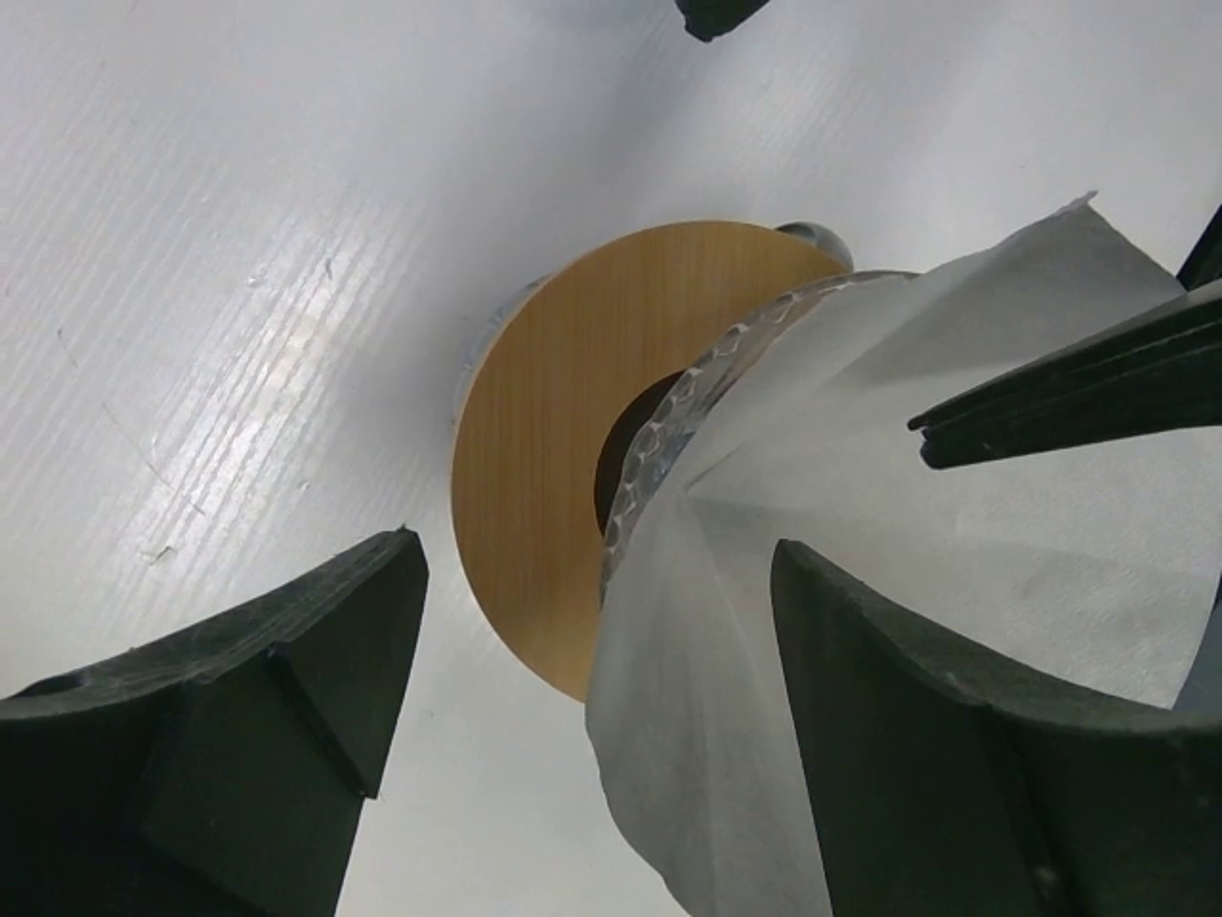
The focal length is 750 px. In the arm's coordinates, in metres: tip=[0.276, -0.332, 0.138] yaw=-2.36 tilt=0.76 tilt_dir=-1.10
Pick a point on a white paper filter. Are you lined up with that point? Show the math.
White paper filter: pixel (1072, 558)
Going straight down, the gripper lands at: (575, 522)
Offset right in the image ≈ 0.078 m
Offset up in the image ≈ 0.003 m
Image right, in the arm's axes = (cos(yaw), sin(yaw)) = (cos(-2.36), sin(-2.36)) = (-0.710, -0.704)
Image up, in the arm's axes = (-sin(yaw), cos(yaw)) = (0.704, -0.710)
Move = offset right × image right + offset up × image up = 0.078 × (-0.710, -0.704) + 0.003 × (0.704, -0.710) = (-0.053, -0.057) m
New position = tip + move = (0.276, -0.332) + (-0.053, -0.057) = (0.223, -0.389) m
Length of the move = √((-0.053)² + (-0.057)²) = 0.078 m
Lined up (within 0.02 m)? 0.078 ≥ 0.02, so no
